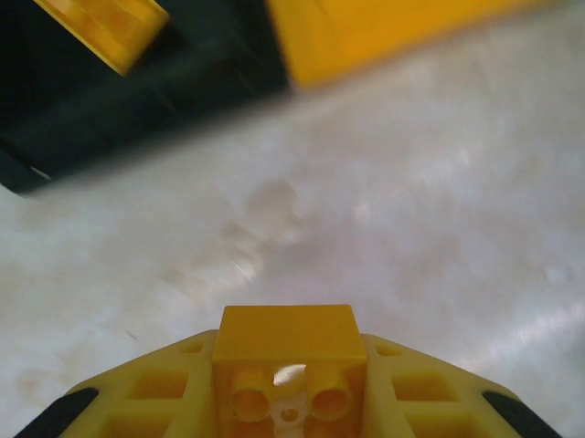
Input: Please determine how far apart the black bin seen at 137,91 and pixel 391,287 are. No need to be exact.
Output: 13 centimeters
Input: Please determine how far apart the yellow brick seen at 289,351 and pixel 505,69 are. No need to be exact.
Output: 16 centimeters
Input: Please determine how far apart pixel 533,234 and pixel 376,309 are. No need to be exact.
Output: 8 centimeters
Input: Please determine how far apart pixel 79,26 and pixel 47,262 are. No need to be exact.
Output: 11 centimeters
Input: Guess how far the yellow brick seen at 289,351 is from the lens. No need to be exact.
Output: 7 centimeters
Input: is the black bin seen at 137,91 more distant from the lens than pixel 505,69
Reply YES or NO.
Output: NO
